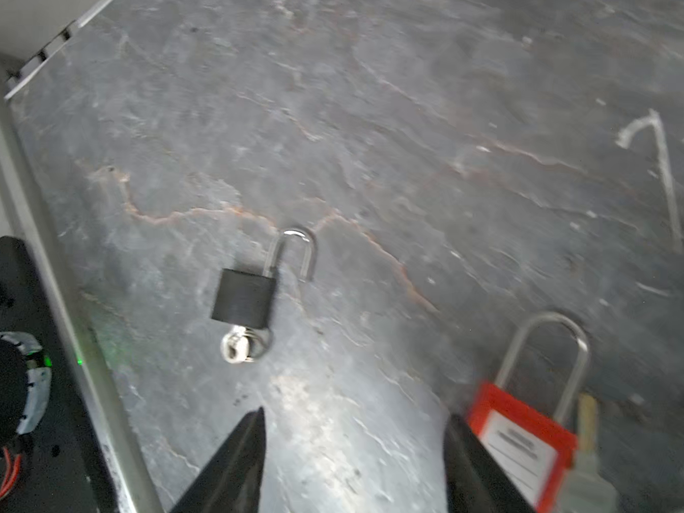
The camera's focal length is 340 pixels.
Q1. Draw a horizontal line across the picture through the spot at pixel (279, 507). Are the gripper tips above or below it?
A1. Above

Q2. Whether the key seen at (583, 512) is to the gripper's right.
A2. Yes

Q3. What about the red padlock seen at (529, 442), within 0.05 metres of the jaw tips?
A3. No

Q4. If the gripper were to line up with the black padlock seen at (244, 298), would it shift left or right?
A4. Left

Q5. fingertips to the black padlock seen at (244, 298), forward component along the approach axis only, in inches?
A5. 3.9 inches

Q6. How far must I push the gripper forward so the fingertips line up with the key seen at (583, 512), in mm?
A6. 20 millimetres

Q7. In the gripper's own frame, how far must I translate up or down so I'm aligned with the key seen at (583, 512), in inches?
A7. Down 3.2 inches

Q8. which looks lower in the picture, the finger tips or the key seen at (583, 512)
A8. The key seen at (583, 512)

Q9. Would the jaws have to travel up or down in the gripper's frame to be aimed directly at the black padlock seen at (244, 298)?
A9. Down

